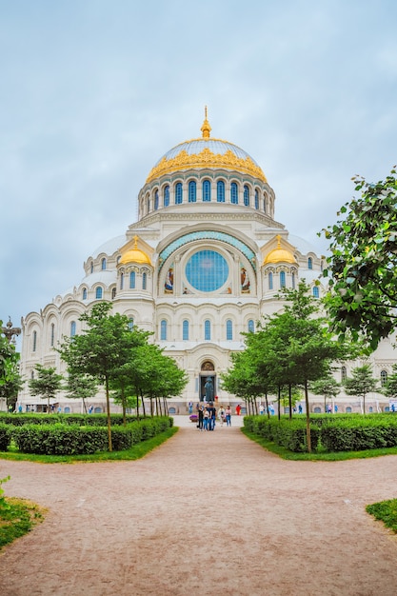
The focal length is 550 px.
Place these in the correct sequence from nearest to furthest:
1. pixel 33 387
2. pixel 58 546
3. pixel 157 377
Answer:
1. pixel 58 546
2. pixel 157 377
3. pixel 33 387

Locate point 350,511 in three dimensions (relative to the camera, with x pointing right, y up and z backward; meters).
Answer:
(2.62, -3.67, -9.50)

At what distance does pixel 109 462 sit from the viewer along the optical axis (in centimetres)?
1695

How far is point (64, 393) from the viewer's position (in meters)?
55.3

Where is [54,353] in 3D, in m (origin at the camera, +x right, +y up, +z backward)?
(-15.07, -5.84, -57.97)

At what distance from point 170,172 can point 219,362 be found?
24.8m

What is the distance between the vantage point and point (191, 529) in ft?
27.1

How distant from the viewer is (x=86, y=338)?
18.7 metres

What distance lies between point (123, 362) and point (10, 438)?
15.7 ft

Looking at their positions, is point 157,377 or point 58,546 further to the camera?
point 157,377

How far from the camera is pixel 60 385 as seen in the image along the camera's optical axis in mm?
42156

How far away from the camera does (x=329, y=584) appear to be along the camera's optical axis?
6.07m

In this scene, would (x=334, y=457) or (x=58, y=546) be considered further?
(x=334, y=457)

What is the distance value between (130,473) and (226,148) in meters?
58.8

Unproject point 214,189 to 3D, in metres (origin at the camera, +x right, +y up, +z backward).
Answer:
(1.84, 12.26, -62.72)

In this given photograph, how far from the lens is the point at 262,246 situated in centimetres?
5731

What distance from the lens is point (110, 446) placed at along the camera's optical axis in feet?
61.8

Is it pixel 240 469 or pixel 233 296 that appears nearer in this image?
pixel 240 469

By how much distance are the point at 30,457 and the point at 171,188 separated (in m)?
50.0

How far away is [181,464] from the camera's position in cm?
1662

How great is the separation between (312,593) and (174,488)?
21.4 feet

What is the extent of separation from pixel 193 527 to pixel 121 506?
6.96 feet

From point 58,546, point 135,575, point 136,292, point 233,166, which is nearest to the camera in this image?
point 135,575
